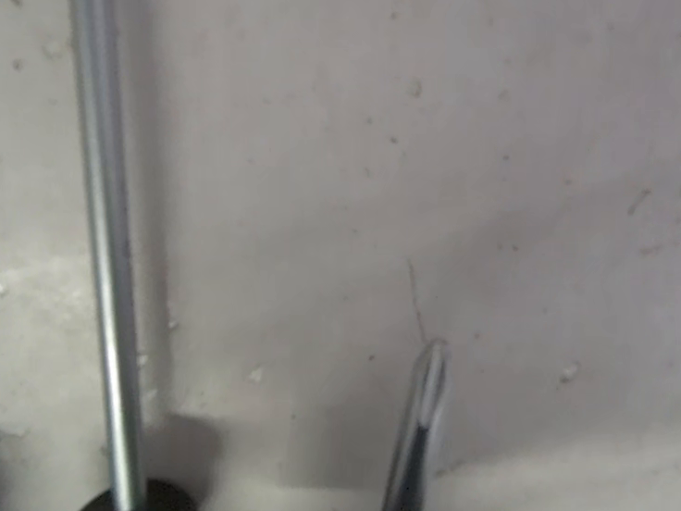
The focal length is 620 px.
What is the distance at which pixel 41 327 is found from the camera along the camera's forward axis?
0.10 m

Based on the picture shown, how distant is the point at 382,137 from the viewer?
3.41 inches

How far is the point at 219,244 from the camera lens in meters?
0.09

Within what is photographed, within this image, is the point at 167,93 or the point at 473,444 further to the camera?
the point at 473,444

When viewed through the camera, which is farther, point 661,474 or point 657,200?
point 661,474

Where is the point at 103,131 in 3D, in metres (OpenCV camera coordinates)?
(-0.031, -0.015, 0.084)

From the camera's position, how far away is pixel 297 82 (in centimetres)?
8.3

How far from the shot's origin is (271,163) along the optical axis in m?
0.09

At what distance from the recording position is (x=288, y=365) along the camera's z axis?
0.333 feet

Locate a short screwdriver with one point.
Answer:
[413,423]

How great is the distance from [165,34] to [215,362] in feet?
0.15

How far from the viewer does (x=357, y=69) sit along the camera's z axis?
0.08 metres

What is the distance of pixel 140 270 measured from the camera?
3.70 inches

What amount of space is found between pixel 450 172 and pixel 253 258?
3.1 cm

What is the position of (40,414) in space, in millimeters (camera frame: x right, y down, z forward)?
(-48, 24, 104)

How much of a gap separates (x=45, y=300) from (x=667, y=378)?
0.10m

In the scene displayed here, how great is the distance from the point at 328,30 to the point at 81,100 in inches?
1.30
